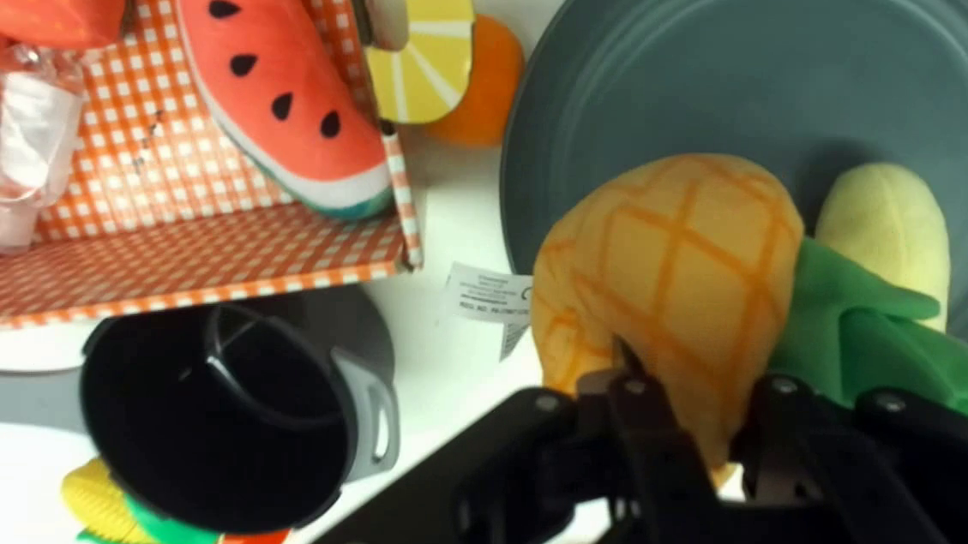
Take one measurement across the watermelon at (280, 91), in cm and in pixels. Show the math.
True size ~ 5.0 cm
Opposite edges: (221, 126), (331, 62)
Size in pixels = sqrt((331 - 221)**2 + (126 - 62)**2) = 127 px
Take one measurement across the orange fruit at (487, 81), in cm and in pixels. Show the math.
True size ~ 5.0 cm
Opposite edges: (458, 144), (510, 33)
Size in pixels = sqrt((510 - 458)**2 + (144 - 33)**2) = 123 px
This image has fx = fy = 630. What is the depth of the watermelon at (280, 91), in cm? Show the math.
Depth = focal length * true size / size in pixels = 630 * 5.0 / 127 = 24.8 cm
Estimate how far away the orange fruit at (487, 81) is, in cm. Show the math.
Depth = focal length * true size / size in pixels = 630 * 5.0 / 123 = 25.6 cm
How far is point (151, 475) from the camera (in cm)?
28.1
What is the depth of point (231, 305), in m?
0.242
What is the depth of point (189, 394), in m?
0.316
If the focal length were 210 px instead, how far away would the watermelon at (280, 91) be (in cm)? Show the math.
Depth = focal length * true size / size in pixels = 210 * 5.0 / 127 = 8.3 cm
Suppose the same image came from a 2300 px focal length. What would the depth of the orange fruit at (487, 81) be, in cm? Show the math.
Depth = focal length * true size / size in pixels = 2300 * 5.0 / 123 = 93.5 cm
